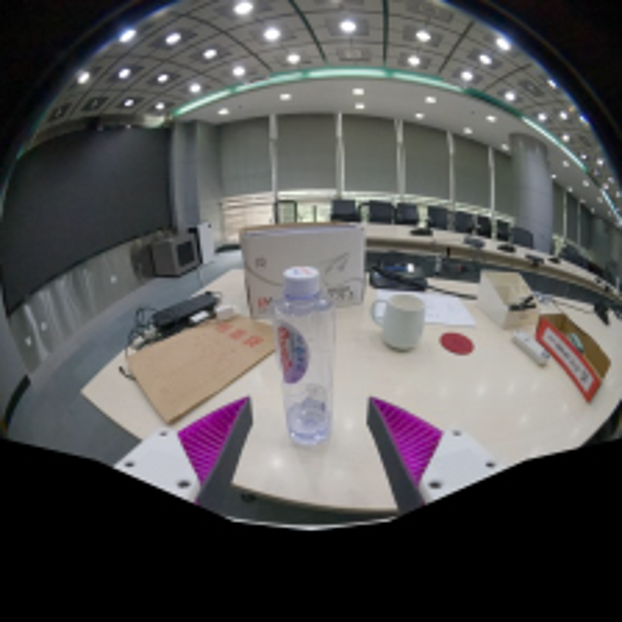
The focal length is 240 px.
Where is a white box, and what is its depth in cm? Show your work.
Location: (337, 251)
Edges: (245, 273), (363, 259)
Size in the image = sqrt((363 - 245)**2 + (273 - 259)**2) = 119 px
Real size ~ 30.8 cm
Depth = focal length * real size / size in the image = 240 * 30.8 / 119 = 62.1 cm
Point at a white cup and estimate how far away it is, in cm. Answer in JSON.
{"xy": [404, 323], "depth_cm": 45.4}
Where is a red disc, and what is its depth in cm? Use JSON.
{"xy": [454, 342], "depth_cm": 49.9}
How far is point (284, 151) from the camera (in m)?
4.36
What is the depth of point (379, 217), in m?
4.54
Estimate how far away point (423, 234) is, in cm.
193.3
